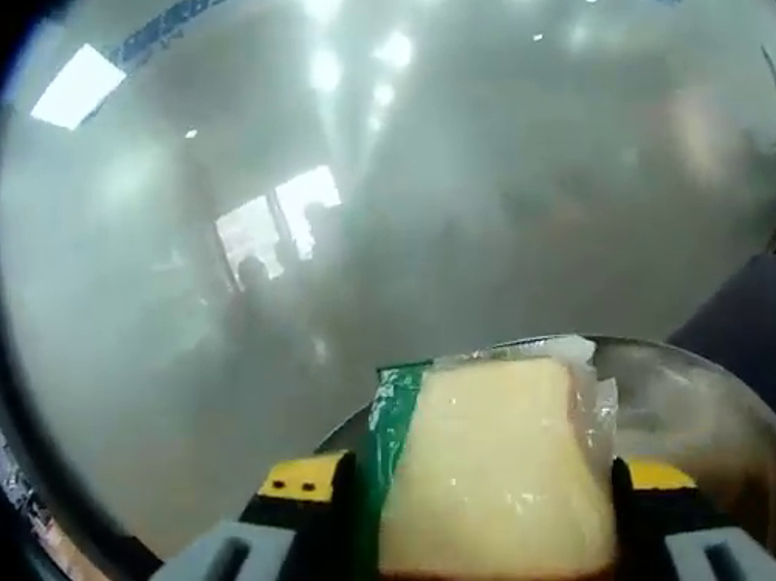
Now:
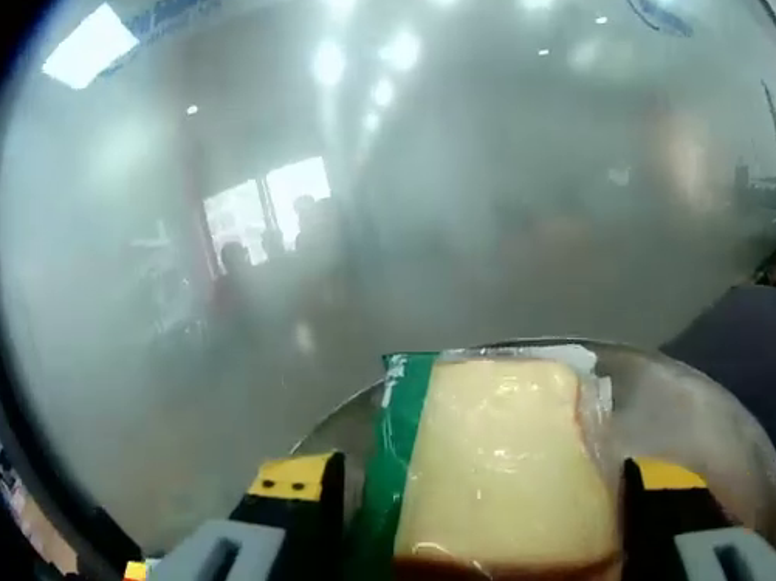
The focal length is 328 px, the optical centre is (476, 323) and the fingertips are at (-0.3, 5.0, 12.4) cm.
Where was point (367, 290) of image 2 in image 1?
[382, 296]
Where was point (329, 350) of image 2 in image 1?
[345, 358]
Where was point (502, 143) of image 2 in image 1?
[503, 134]
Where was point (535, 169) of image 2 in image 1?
[538, 158]
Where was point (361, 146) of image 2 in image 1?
[366, 150]
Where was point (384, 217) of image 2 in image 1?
[395, 219]
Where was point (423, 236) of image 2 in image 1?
[435, 235]
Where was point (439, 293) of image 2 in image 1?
[453, 293]
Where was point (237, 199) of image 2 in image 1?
[248, 215]
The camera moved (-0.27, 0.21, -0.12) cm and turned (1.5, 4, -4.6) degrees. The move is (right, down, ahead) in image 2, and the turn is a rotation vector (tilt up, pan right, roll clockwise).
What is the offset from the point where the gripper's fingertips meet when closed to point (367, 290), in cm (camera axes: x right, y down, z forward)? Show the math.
In image 1: (382, 296)
Lens distortion: small
With the camera's turn undone = (382, 296) rotated by (-1.5, -4, 4.6) degrees = (359, 296)
Disparity in x = 359 - 367 = -8 px, too small to triangulate
Estimated depth ≈ 23.6 cm
Right of the camera ≈ -8.2 cm
Down from the camera ≈ -2.5 cm
From the fingertips = (right, down, depth) - fingertips = (-8.2, -2.5, 23.6) - (-0.3, 5.0, 12.4) = (-7.9, -7.5, 11.2) cm
Would closing now pinch that exact spot? no
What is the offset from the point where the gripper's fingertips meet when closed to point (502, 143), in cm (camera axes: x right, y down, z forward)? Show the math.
In image 1: (503, 134)
Lens distortion: too large to triangulate
Estimated depth ≈ 24.6 cm
Right of the camera ≈ 2.2 cm
Down from the camera ≈ -15.2 cm
From the fingertips = (right, down, depth) - fingertips = (2.2, -15.2, 24.6) - (-0.3, 5.0, 12.4) = (2.5, -20.2, 12.2) cm
Would closing now pinch that exact spot? no
